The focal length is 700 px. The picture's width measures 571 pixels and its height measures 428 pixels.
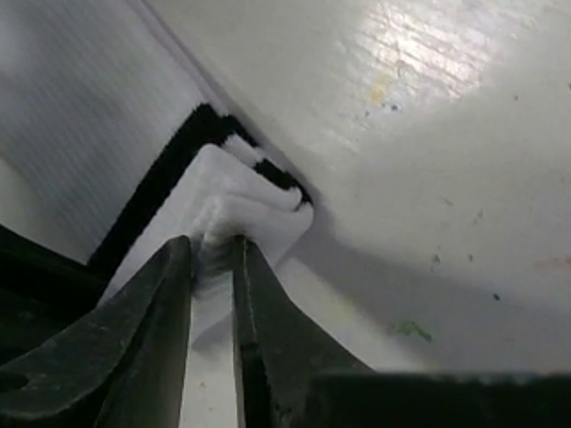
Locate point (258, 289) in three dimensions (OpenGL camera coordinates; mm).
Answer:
(-4, -12, -114)

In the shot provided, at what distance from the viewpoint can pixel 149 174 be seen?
17.4cm

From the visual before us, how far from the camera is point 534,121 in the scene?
0.394 feet

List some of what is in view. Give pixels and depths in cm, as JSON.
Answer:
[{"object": "tabletop", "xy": [506, 15], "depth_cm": 11.6}]

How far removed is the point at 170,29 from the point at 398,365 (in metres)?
0.091

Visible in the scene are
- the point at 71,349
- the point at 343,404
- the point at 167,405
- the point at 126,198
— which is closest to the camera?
the point at 343,404

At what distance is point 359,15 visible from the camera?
0.428 feet

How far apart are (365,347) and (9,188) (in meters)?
0.127

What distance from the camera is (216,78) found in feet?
0.507

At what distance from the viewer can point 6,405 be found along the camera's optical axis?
6.6 centimetres

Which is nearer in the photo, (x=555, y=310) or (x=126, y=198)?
(x=555, y=310)

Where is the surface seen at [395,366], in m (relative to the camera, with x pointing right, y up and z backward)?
(0.024, -0.033, -0.156)

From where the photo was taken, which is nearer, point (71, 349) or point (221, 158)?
point (71, 349)

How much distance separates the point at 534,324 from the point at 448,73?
0.049m

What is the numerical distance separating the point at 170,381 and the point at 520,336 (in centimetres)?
6.6

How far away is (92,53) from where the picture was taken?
17.3 cm

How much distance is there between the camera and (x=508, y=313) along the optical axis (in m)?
0.136

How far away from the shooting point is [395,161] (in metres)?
0.138
